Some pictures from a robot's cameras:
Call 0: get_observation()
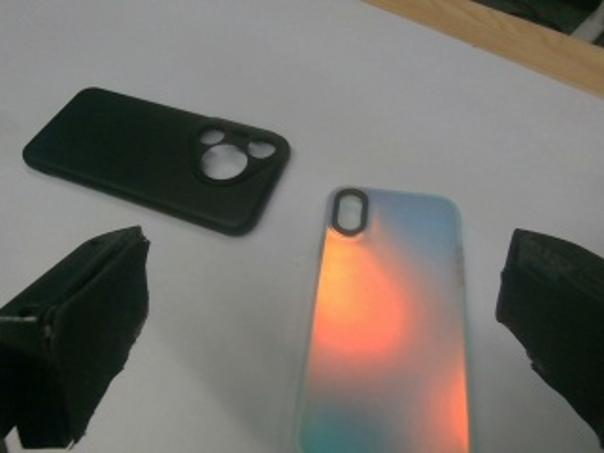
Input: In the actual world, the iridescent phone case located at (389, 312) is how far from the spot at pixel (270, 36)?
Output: 9.7 inches.
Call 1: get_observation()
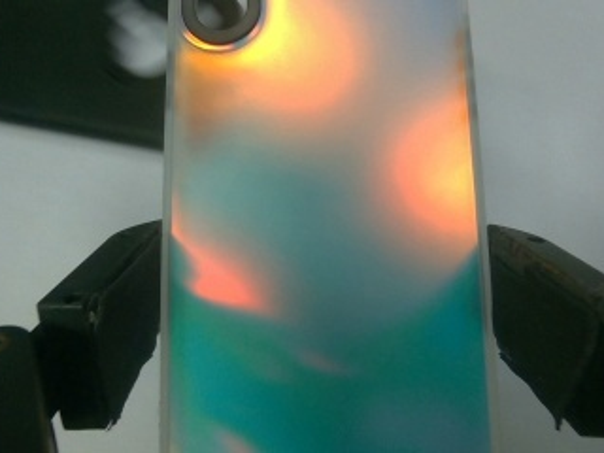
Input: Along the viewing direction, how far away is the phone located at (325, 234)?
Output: 3.1 inches.
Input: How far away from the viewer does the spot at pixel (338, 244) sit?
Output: 3.1 inches.
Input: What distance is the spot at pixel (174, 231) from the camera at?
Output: 3.1 inches.
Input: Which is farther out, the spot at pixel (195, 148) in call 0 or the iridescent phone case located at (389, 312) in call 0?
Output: The spot at pixel (195, 148) in call 0.
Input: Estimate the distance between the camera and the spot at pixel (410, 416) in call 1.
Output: 3.0 inches.
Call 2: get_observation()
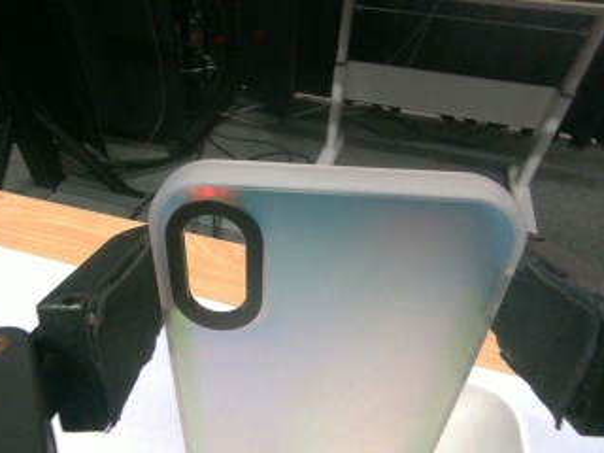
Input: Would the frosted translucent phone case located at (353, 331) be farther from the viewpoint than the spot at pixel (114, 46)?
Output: No.
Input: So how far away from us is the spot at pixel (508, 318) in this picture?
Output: 3.4 inches.
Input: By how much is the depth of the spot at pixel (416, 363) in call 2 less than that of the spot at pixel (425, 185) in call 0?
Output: 6.6 inches.
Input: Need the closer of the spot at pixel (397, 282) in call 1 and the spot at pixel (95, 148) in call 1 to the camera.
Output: The spot at pixel (397, 282) in call 1.
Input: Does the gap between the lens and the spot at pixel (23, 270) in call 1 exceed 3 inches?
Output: Yes.
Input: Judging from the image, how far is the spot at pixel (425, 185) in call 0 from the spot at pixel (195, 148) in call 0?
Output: 5.7 inches.
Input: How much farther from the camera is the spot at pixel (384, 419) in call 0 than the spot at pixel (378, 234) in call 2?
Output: 4.3 inches.
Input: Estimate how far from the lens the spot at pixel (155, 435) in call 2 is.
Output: 11.2 inches.
